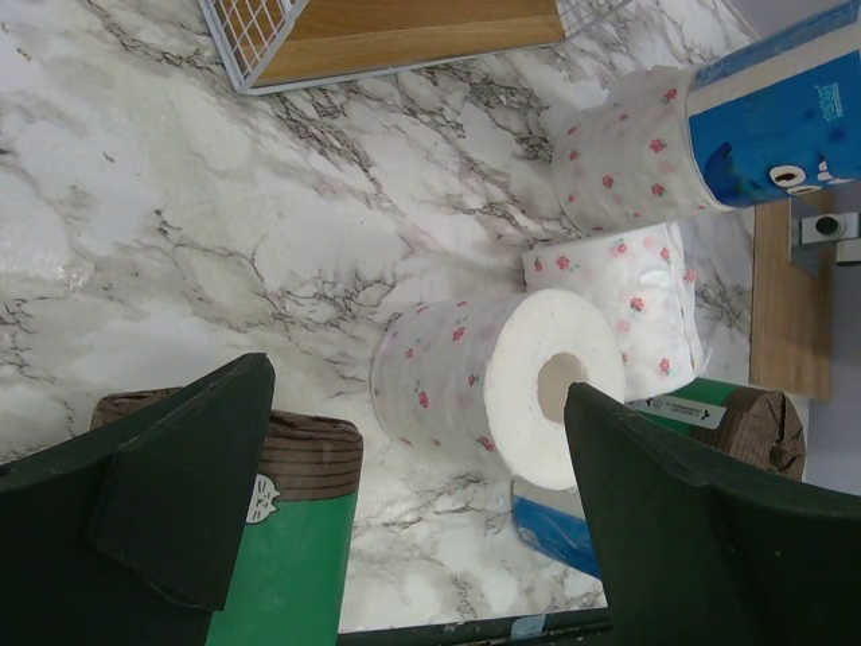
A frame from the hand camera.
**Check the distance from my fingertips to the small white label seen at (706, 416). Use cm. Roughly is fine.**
Approximately 35 centimeters.

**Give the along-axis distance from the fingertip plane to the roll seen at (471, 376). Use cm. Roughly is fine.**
About 7 centimeters.

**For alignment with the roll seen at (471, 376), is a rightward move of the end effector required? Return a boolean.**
True

